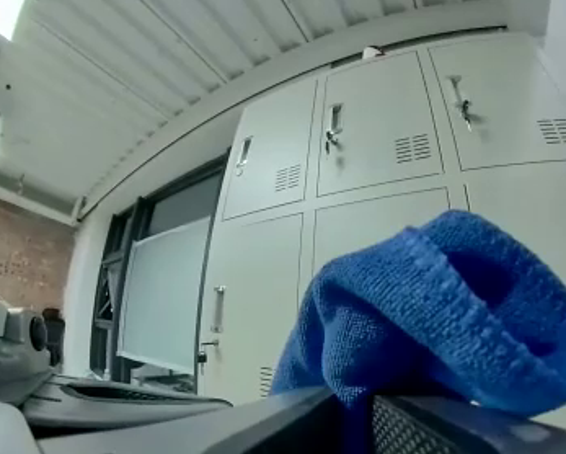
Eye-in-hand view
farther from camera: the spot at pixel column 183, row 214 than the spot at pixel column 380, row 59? yep
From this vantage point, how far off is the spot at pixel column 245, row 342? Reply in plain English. The estimated depth of the spot at pixel column 245, row 342 from the camera is 19.8 inches.
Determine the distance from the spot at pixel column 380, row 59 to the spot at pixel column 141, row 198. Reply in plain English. The real-world distance between the spot at pixel column 380, row 59 and the spot at pixel column 141, row 198 is approximately 136.3 inches.
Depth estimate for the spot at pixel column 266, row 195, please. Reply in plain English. The spot at pixel column 266, row 195 has a depth from the camera of 24.7 inches.
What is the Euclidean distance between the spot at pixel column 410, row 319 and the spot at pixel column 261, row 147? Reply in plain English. Measured in 3D, the distance from the spot at pixel column 410, row 319 to the spot at pixel column 261, row 147 is 27.8 inches.
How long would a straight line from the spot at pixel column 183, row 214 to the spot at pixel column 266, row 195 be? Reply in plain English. Between the spot at pixel column 183, row 214 and the spot at pixel column 266, row 195, the distance is 89.6 inches.
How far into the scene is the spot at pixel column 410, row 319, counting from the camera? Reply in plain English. Along the camera's viewing axis, the spot at pixel column 410, row 319 is 2.8 inches out.
